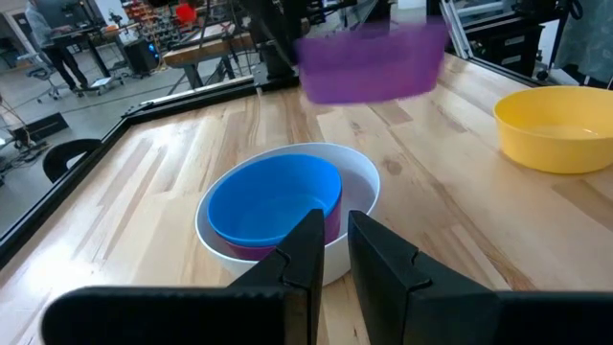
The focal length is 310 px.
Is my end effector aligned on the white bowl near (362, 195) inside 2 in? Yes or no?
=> no
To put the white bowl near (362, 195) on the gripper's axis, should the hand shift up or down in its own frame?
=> Move down.
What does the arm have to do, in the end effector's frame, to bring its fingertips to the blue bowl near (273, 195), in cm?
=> Move 5.0 cm left, 8.1 cm down and 21.5 cm forward.
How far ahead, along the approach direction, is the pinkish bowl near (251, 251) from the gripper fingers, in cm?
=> The pinkish bowl near (251, 251): 10.8 cm.
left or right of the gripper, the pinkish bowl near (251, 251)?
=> For the pinkish bowl near (251, 251), it's left.
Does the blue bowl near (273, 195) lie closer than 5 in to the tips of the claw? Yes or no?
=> no
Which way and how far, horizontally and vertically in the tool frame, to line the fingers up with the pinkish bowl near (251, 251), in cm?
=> Shift 5.5 cm left and 8.1 cm down.
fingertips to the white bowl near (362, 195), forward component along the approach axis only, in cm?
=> I'd say 17.7 cm.
